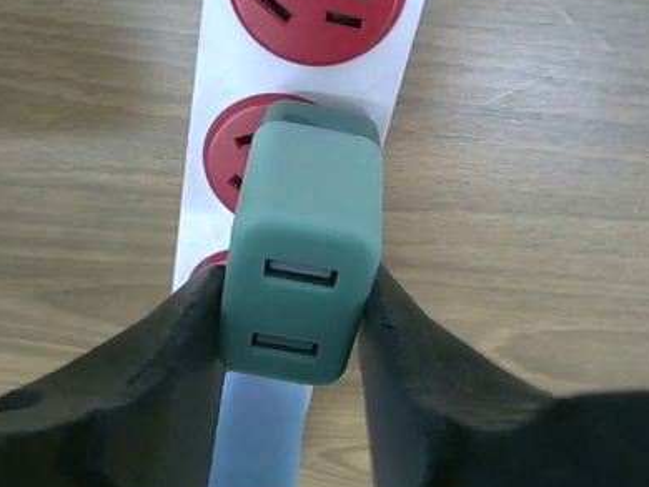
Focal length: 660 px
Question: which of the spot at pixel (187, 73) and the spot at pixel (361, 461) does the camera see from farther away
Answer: spot at pixel (361, 461)

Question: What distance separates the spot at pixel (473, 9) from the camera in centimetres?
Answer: 16.2

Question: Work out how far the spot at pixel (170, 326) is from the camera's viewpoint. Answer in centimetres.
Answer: 10.6

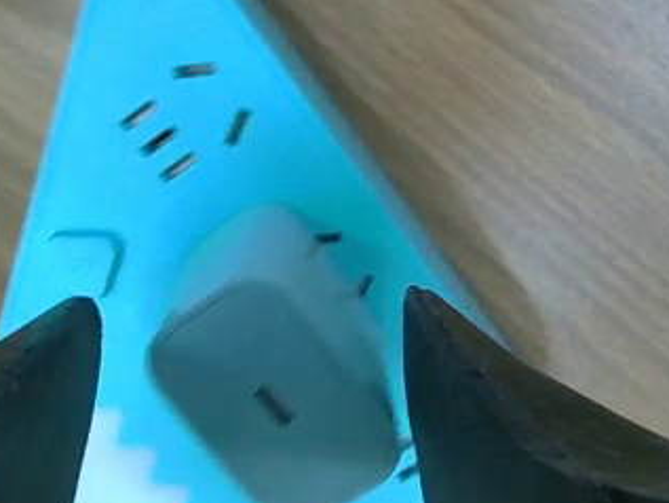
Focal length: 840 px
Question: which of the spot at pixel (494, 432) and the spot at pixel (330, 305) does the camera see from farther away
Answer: spot at pixel (330, 305)

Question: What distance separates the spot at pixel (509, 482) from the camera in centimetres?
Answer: 8.1

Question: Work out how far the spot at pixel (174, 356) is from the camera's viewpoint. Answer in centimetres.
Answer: 12.7

